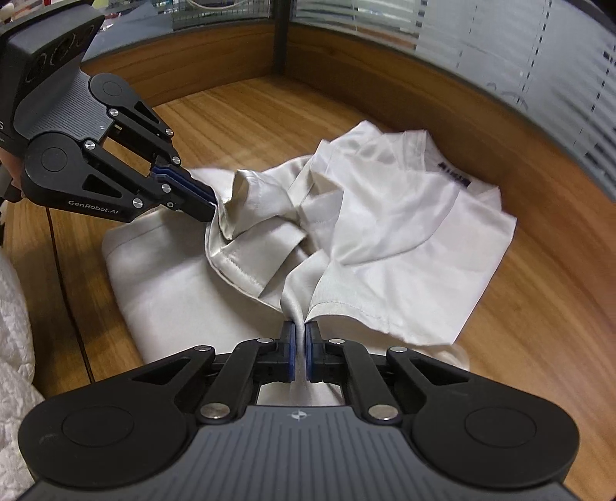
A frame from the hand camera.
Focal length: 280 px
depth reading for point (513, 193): 0.29 m.
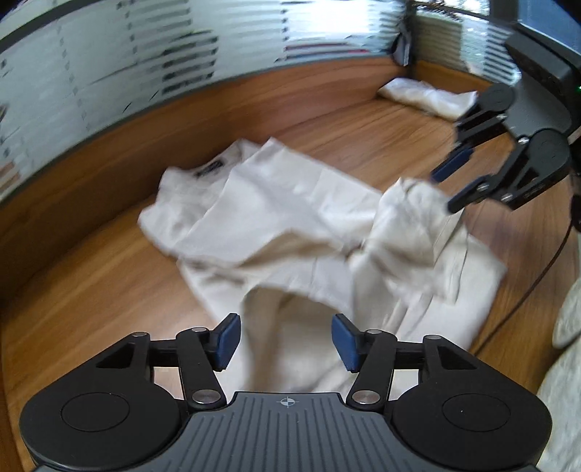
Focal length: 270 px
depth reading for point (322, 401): 0.06 m.
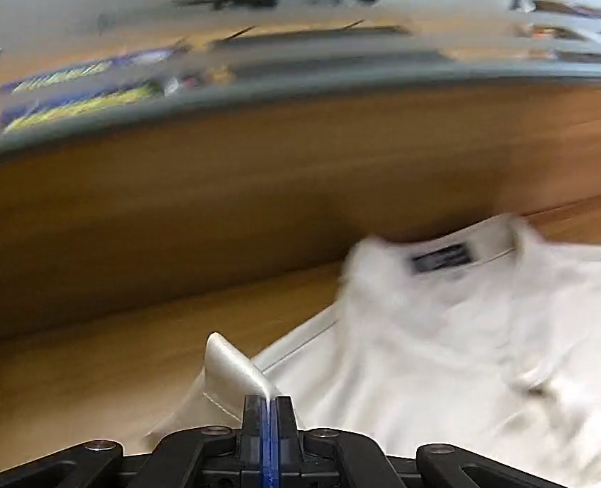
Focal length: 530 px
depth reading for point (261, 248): 0.31 m.
